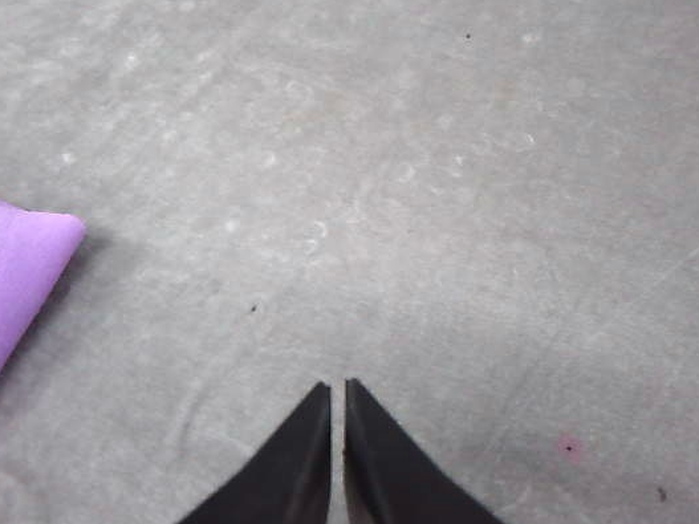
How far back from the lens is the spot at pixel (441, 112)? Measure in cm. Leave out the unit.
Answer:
37
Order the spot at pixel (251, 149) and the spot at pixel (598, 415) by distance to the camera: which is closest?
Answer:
spot at pixel (598, 415)
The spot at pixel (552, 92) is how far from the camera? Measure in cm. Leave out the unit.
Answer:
37
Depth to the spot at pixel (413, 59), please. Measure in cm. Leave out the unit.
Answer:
40
